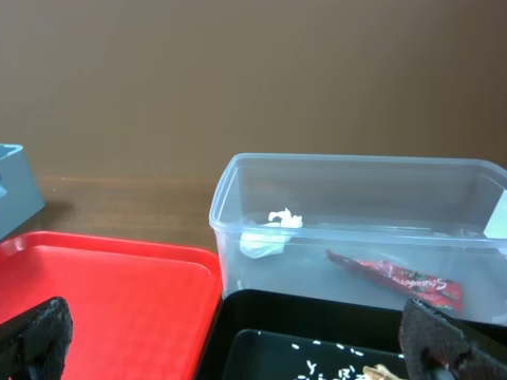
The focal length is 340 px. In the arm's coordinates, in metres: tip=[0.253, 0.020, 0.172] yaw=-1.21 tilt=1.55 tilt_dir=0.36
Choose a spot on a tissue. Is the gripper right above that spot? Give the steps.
Tissue: at (261, 244)
Where the gripper would land: below the picture
Gap right in the picture ≈ 0.020 m
Gap up in the picture ≈ 0.174 m
Picture right, in the arm's axes = (cos(yaw), sin(yaw)) = (cos(-1.21), sin(-1.21)) = (0.353, -0.936)
Picture up, in the arm's axes = (-sin(yaw), cos(yaw)) = (0.936, 0.353)
Move = gap right × picture right + gap up × picture up = 0.020 × (0.353, -0.936) + 0.174 × (0.936, 0.353) = (0.170, 0.043) m
Target = tip + move = (0.253, 0.020) + (0.170, 0.043) = (0.423, 0.063) m
Distance to move = √(0.170² + 0.043²) = 0.175 m
Lined up (within 0.02 m)? 0.175 ≥ 0.02, so no
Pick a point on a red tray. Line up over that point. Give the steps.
Red tray: at (138, 288)
Where the gripper would land: below the picture
Gap right in the picture ≈ -0.109 m
Gap up in the picture ≈ 0.218 m
Picture right, in the arm's axes = (cos(yaw), sin(yaw)) = (cos(-1.21), sin(-1.21)) = (0.353, -0.936)
Picture up, in the arm's axes = (-sin(yaw), cos(yaw)) = (0.936, 0.353)
Move = gap right × picture right + gap up × picture up = -0.109 × (0.353, -0.936) + 0.218 × (0.936, 0.353) = (0.166, 0.179) m
Target = tip + move = (0.253, 0.020) + (0.166, 0.179) = (0.419, 0.199) m
Distance to move = √(0.166² + 0.179²) = 0.244 m
Lined up before moving (within 0.02 m)? 0.244 ≥ 0.02, so no
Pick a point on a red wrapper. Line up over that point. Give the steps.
Red wrapper: at (434, 289)
Where the gripper would land: below the picture
Gap right in the picture ≈ 0.173 m
Gap up in the picture ≈ 0.164 m
Picture right, in the arm's axes = (cos(yaw), sin(yaw)) = (cos(-1.21), sin(-1.21)) = (0.353, -0.936)
Picture up, in the arm's axes = (-sin(yaw), cos(yaw)) = (0.936, 0.353)
Move = gap right × picture right + gap up × picture up = 0.173 × (0.353, -0.936) + 0.164 × (0.936, 0.353) = (0.215, -0.104) m
Target = tip + move = (0.253, 0.020) + (0.215, -0.104) = (0.468, -0.084) m
Distance to move = √(0.215² + (-0.104)²) = 0.239 m
Lined up before moving (within 0.02 m)? 0.239 ≥ 0.02, so no
